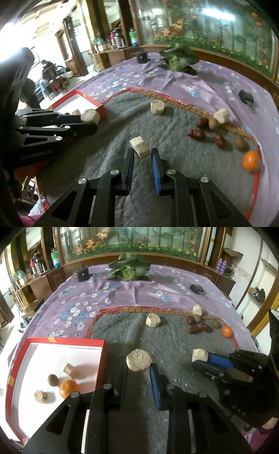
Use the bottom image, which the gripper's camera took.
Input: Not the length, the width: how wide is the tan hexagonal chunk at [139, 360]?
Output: 28 mm
